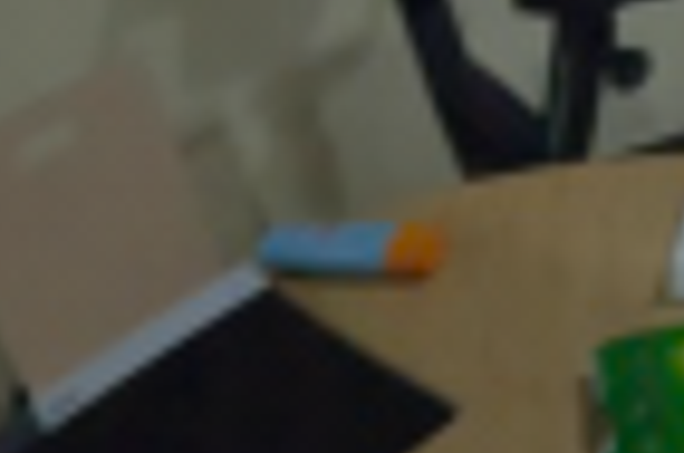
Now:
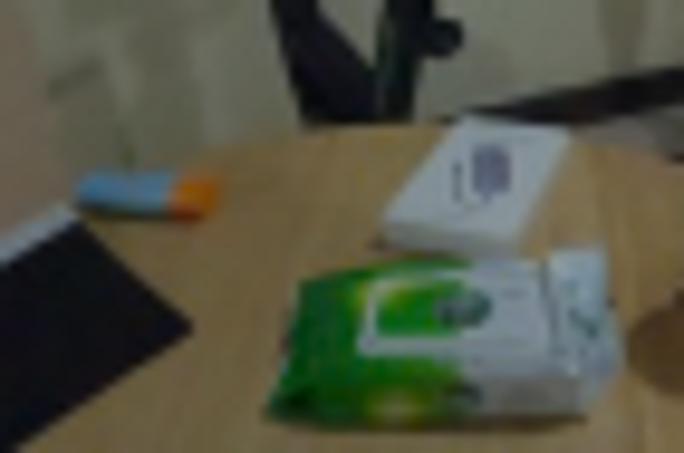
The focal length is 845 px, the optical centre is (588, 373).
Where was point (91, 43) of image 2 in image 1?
[213, 104]
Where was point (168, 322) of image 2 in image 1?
[422, 406]
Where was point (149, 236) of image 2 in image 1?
[365, 300]
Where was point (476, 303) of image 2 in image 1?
out of view
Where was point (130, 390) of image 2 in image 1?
out of view
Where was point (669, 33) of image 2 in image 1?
out of view
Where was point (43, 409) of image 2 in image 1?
out of view
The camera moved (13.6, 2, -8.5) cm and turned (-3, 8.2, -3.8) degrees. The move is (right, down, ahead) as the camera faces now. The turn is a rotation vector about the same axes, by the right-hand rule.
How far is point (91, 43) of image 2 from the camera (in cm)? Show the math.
Match in image 1: (213, 104)
Lens distortion: too large to triangulate
Depth ≈ 163.7 cm
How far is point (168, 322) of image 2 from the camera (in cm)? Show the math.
Match in image 1: (422, 406)
Lens distortion: too large to triangulate
Depth ≈ 54.5 cm
